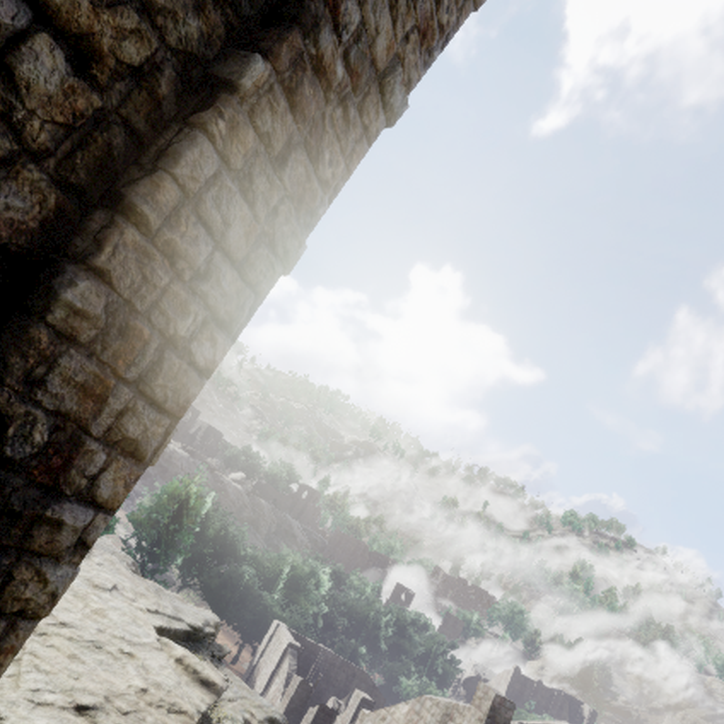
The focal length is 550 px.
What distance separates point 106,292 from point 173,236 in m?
0.49

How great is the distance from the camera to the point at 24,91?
2.50 metres

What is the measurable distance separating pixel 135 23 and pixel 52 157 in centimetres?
83

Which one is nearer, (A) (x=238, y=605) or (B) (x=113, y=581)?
(B) (x=113, y=581)

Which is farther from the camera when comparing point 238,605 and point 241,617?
point 238,605

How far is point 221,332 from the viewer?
3.77 m

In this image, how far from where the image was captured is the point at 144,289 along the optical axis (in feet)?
10.2

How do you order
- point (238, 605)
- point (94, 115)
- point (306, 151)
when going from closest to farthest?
point (94, 115) → point (306, 151) → point (238, 605)

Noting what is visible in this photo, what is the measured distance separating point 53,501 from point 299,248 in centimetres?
229

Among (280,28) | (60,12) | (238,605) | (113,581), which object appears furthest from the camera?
(238,605)

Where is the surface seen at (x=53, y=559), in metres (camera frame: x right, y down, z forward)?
(-1.74, 1.11, 3.26)

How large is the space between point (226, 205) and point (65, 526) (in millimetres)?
2084

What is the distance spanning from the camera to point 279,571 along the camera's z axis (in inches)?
2438

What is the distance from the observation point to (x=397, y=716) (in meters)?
29.9

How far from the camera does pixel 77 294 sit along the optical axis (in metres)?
2.77

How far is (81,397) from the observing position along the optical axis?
3009 millimetres

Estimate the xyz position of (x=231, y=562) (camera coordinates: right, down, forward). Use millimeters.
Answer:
(-13152, 20237, 57337)

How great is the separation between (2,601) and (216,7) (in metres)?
3.50

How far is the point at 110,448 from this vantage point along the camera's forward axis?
10.9 ft

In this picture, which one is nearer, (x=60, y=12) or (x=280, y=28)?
(x=60, y=12)

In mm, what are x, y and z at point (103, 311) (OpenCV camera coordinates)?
(-1351, -271, 2929)

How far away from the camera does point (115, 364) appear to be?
312cm

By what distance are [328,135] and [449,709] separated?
97.2 ft
